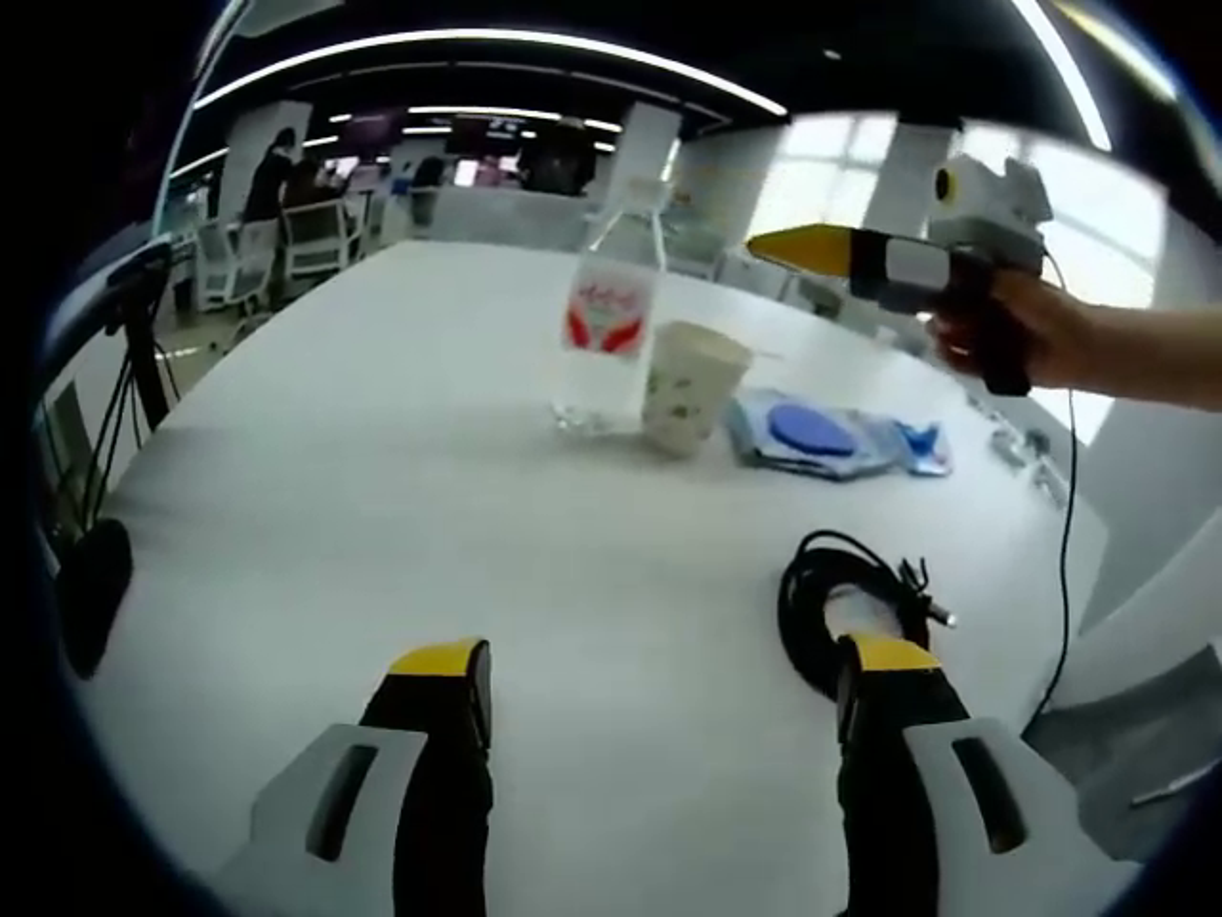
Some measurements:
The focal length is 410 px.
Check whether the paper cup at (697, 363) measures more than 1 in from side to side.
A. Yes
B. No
A. Yes
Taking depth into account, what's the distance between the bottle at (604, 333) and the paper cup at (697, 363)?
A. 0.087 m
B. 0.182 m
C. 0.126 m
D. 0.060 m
D. 0.060 m
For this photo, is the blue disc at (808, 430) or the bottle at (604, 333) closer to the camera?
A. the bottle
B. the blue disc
A. the bottle
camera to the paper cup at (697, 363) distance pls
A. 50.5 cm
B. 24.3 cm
B. 24.3 cm
